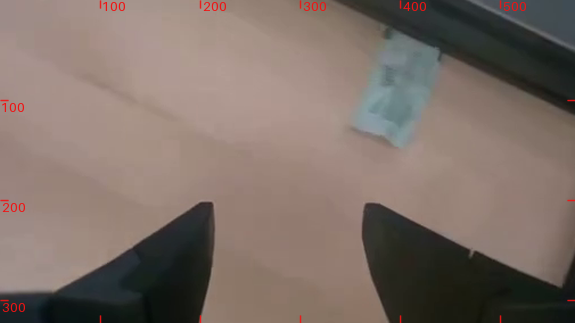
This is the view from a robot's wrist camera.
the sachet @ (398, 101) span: 5.8 centimeters.
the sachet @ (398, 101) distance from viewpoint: 19.9 centimeters.
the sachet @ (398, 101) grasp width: 3.5 centimeters.
